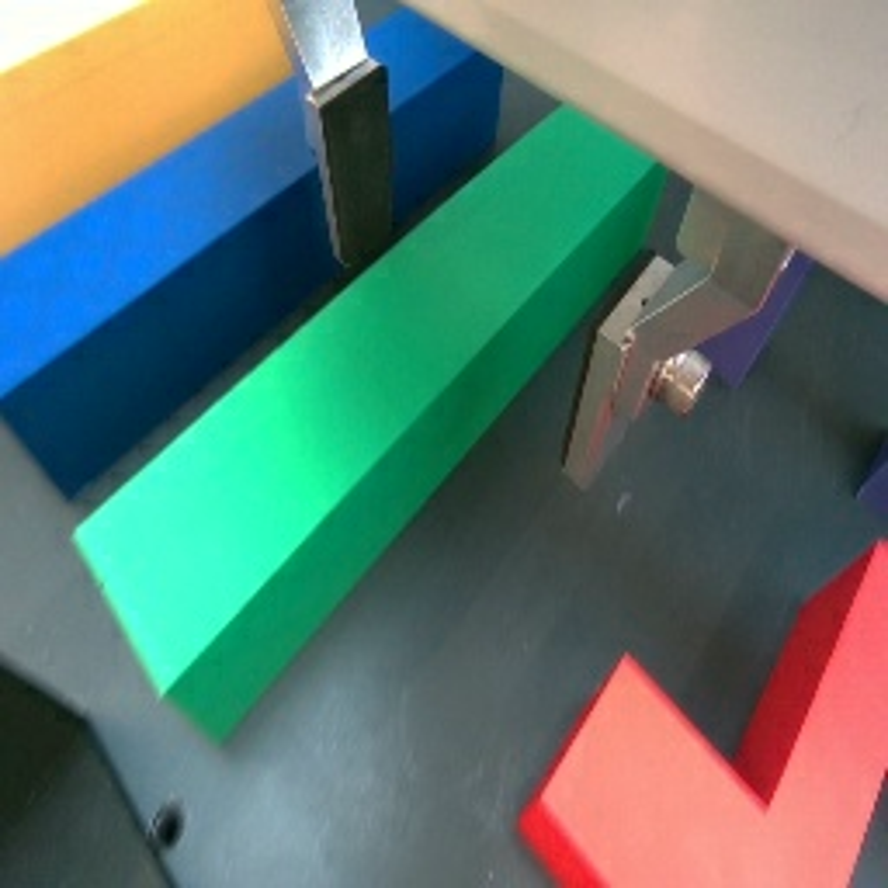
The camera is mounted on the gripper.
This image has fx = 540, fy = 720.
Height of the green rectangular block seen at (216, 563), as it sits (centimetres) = 4
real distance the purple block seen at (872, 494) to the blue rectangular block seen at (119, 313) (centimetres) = 22
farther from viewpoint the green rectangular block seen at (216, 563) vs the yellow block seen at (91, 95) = yellow block
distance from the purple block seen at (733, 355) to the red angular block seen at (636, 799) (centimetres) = 12
